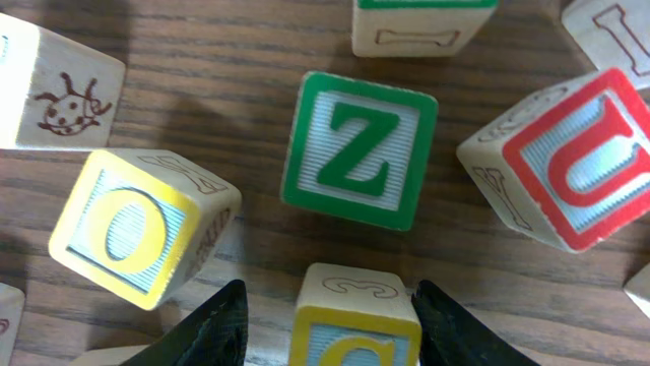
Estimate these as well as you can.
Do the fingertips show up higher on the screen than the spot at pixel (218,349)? yes
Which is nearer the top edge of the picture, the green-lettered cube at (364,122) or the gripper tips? the green-lettered cube at (364,122)
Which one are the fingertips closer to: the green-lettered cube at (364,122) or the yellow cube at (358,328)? the yellow cube
